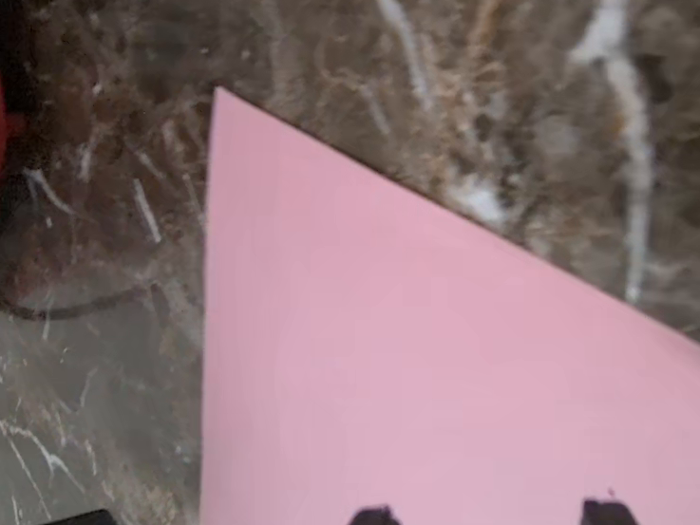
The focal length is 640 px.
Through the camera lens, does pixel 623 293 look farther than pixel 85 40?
No

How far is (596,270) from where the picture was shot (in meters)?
0.117

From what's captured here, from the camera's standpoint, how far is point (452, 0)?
130 mm

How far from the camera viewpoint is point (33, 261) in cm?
39.0

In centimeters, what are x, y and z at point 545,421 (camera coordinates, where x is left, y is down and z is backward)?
(-4.2, 3.1, -13.4)

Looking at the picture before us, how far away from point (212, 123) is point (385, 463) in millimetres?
112

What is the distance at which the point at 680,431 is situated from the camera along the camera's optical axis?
11.0 cm

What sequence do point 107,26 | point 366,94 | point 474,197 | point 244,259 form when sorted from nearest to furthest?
1. point 474,197
2. point 366,94
3. point 244,259
4. point 107,26

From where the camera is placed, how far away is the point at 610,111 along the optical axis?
0.353 ft

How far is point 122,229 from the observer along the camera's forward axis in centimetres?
29.0

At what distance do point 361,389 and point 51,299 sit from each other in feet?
0.824

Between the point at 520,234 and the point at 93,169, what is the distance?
0.737ft

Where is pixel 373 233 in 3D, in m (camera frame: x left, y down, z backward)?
(-0.007, -0.007, -0.166)

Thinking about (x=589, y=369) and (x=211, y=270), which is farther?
(x=211, y=270)

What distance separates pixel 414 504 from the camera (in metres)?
0.175

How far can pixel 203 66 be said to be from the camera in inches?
8.46

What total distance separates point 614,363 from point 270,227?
0.115 meters

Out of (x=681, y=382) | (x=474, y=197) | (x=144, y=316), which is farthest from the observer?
(x=144, y=316)

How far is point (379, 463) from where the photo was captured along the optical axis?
183 millimetres

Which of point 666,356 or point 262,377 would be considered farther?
point 262,377

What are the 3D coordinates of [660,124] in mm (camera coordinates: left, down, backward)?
(-54, -22, -101)

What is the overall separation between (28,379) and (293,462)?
28.7cm

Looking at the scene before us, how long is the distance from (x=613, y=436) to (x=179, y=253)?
6.92 inches
